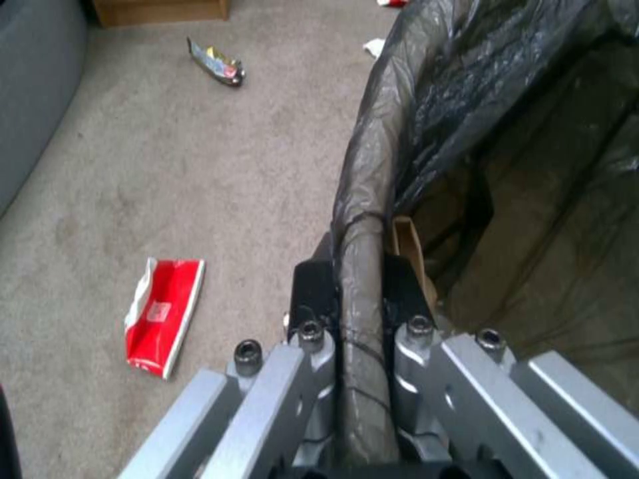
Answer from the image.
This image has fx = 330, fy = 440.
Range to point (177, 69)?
about 34.0in

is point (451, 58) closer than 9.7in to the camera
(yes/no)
yes

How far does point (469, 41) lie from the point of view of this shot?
about 5.8in

